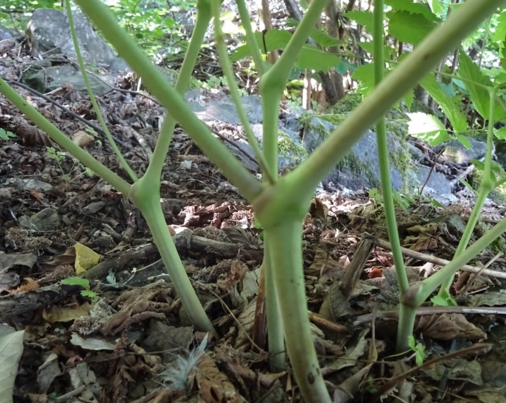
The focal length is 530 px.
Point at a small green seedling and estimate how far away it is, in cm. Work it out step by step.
Location: (82, 284)
Edge pixels: (64, 278), (98, 297)
Apparent size = sqrt((98 - 64)^2 + (297 - 278)^2) = 39 px
Actual size ≈ 3.5 cm
Distance from the camera = focal length * actual size / apparent size = 530 * 3.5 / 39 = 47.6 cm
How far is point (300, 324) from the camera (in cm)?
32.5
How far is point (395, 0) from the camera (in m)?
0.418
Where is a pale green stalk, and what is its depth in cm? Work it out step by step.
Location: (480, 197)
Edge pixels: (449, 303), (498, 87)
Apparent size = sqrt((498 - 449)^2 + (303 - 87)^2) = 221 px
Actual size ≈ 18.4 cm
Distance from the camera = focal length * actual size / apparent size = 530 * 18.4 / 221 = 44.1 cm
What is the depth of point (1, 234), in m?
0.598
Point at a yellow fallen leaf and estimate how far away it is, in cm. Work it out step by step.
Location: (84, 258)
Edge pixels: (84, 246), (84, 272)
Apparent size = 272 - 246 = 26 px
Actual size ≈ 2.7 cm
Distance from the camera = focal length * actual size / apparent size = 530 * 2.7 / 26 = 55.0 cm
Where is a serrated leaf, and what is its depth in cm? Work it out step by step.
Location: (473, 88)
Edge pixels: (461, 48), (489, 118)
Apparent size = sqrt((489 - 461)^2 + (118 - 48)^2) = 75 px
Actual size ≈ 6.3 cm
Distance from the camera = focal length * actual size / apparent size = 530 * 6.3 / 75 = 44.5 cm
